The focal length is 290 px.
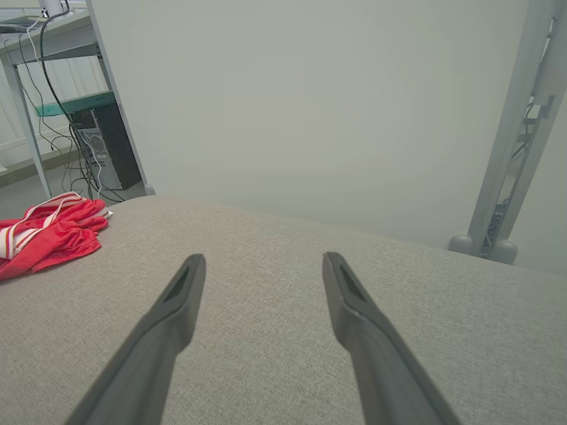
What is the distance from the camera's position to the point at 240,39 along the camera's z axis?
654mm

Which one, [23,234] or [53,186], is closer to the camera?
[23,234]

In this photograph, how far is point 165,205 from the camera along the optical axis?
1.816 ft

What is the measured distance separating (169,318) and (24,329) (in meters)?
0.325

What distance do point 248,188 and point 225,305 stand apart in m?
0.570

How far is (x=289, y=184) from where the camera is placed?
75.4 cm

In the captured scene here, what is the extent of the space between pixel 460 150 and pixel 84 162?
1755mm

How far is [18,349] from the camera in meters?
0.248

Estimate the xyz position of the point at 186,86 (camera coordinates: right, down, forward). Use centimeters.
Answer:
(-25.4, -32.9, 77.1)

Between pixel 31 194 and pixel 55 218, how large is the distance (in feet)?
6.443

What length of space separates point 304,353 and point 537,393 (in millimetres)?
160

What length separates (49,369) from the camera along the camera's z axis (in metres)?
0.226

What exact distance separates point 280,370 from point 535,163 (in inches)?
21.94

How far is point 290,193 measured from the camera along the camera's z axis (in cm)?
76.3

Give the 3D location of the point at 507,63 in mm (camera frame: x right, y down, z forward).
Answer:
(340, -227, 476)

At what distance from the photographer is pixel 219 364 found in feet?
0.727

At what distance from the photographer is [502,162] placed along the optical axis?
0.536m

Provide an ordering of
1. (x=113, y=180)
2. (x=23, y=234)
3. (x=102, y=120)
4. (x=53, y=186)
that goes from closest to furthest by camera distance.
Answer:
(x=23, y=234), (x=102, y=120), (x=113, y=180), (x=53, y=186)

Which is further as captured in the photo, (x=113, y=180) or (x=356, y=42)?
(x=113, y=180)

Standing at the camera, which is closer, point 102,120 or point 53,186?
point 102,120

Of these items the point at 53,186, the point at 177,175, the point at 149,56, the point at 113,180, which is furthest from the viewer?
the point at 53,186

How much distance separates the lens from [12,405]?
201mm

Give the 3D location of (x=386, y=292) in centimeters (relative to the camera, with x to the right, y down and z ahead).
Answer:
(10.1, 7.9, 28.9)
